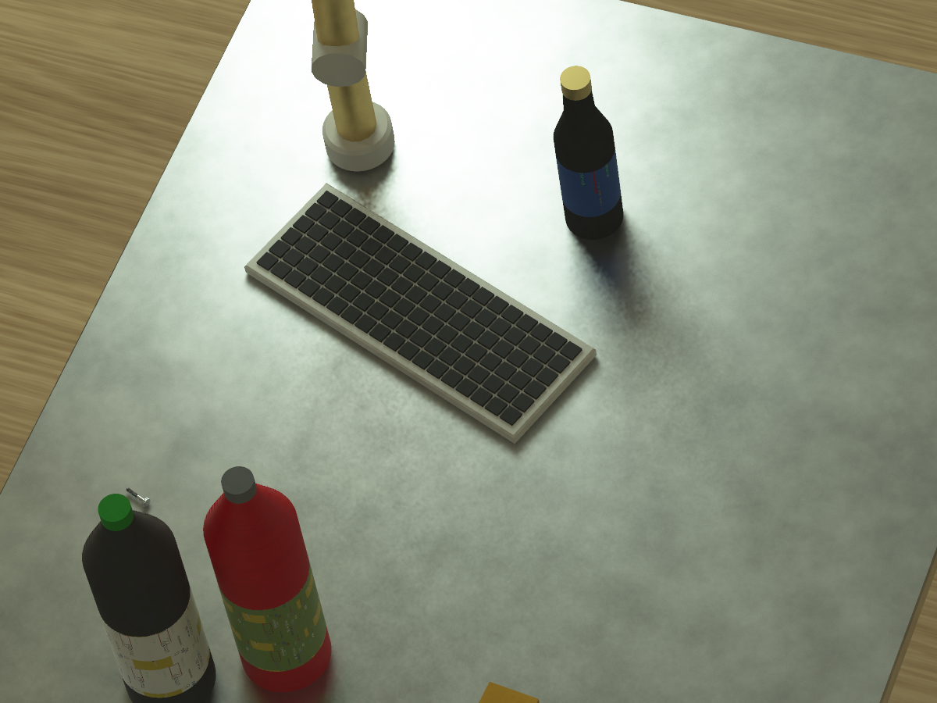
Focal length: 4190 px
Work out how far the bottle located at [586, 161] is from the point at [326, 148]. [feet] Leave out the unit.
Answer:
1.1
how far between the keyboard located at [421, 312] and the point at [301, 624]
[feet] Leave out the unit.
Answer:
1.4
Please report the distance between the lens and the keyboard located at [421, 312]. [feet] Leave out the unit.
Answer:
13.9
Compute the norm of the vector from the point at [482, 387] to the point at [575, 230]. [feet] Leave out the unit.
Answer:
0.7
